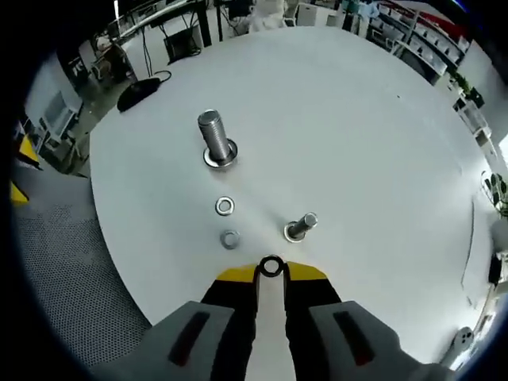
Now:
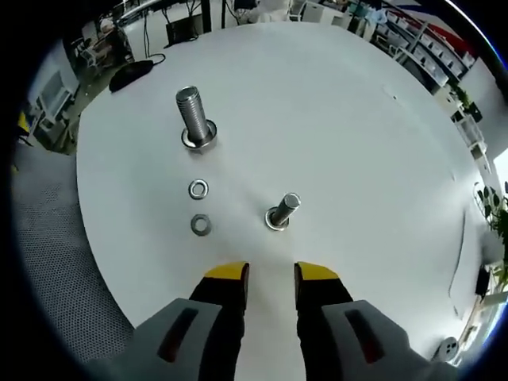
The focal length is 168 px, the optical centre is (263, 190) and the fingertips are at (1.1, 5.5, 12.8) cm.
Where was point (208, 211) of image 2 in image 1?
[235, 226]
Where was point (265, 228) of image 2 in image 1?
[284, 240]
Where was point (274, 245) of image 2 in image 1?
[294, 255]
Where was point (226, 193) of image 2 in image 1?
[250, 208]
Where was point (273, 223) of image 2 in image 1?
[291, 236]
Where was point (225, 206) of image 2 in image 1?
[250, 221]
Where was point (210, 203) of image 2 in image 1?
[236, 219]
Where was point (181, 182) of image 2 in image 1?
[206, 199]
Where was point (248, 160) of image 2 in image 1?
[267, 176]
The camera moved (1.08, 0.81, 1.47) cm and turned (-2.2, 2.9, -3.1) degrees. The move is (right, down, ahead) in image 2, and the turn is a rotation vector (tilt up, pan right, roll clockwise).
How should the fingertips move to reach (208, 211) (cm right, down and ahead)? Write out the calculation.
Match in image 1: (235, 226)
Lens distortion: small
Corrected for the turn = (235, 226) rotated by (2.2, -2.9, 3.1) degrees = (225, 218)
Shift in x = 225 - 208 = 17 px
Pixels from centre = 225 - 263 = -38 px
Depth = (focal length · move right - pixels from centre · move ahead) / shift = (168 · 1.08 - (-38) · 1.47) / 17 = (181.44 - (-55.86)) / 17 = 237.3 / 17 = 14.0 cm
Right of the camera ≈ -4.7 cm
Down from the camera ≈ 1.8 cm
Offset = (right, down, depth) - fingertips = (-4.7, 1.8, 14.0) - (1.1, 5.5, 12.8) = (-5.8, -3.7, 1.2) cm
Would the fingertips close on that exact spot? no
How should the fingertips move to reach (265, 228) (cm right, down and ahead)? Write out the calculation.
Match in image 1: (284, 240)
Lens distortion: small
Corrected for the turn = (284, 240) rotated by (2.2, -2.9, 3.1) degrees = (273, 234)
Shift in x = 273 - 265 = 8 px, too small to triangulate
Depth by eye ≈ 13.9 cm
Right of the camera = (x - centre x) · depth / focal length = (265 - 263) · 13.9 / 168 = 0.2 cm
Down from the camera = (y - centre y) · depth / focal length = (228 - 190) · 13.9 / 168 = 3.1 cm
Offset = (right, down, depth) - fingertips = (0.2, 3.1, 13.9) - (1.1, 5.5, 12.8) = (-0.9, -2.4, 1.1) cm
Would the fingertips close on that exact spot? no
